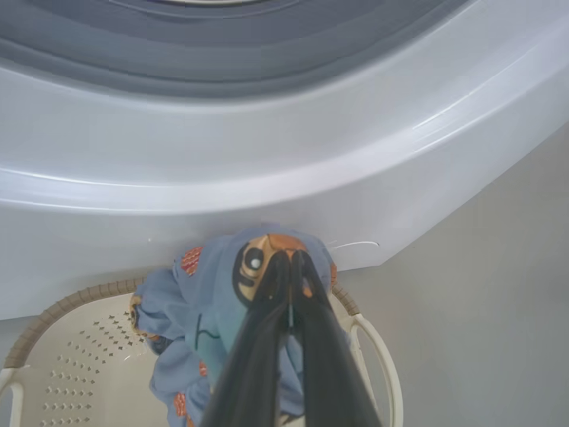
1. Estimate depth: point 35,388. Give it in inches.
8.8 inches.
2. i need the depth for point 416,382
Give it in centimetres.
37.0 centimetres.
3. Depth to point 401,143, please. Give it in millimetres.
192 millimetres.
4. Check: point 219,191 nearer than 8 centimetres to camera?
Nope.
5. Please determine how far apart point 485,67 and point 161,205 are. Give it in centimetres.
21.3 centimetres.
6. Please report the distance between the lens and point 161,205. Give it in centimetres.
18.5 centimetres.
